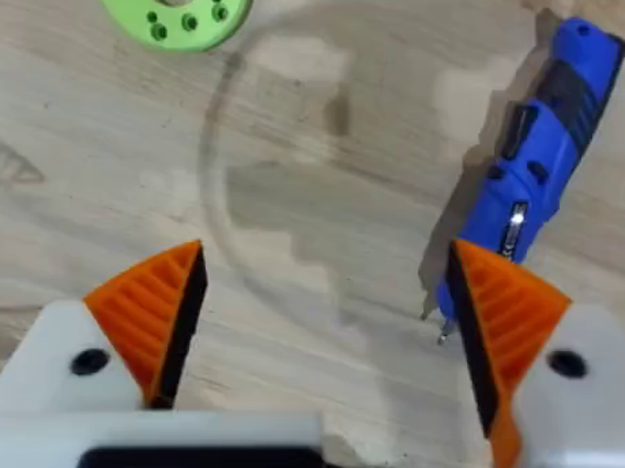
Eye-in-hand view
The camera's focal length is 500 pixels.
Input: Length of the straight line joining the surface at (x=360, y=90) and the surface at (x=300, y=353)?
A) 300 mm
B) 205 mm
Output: B) 205 mm
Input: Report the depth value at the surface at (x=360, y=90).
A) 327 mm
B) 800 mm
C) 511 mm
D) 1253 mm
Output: A) 327 mm
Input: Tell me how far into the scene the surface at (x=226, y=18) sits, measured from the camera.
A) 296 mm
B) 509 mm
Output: A) 296 mm
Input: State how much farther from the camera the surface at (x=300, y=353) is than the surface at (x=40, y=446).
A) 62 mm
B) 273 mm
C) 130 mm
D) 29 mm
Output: B) 273 mm
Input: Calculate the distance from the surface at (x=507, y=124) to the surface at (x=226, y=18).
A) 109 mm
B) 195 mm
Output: B) 195 mm
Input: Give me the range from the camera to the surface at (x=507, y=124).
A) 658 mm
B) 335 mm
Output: B) 335 mm
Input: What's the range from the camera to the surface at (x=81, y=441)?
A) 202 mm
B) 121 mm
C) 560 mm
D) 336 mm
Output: B) 121 mm
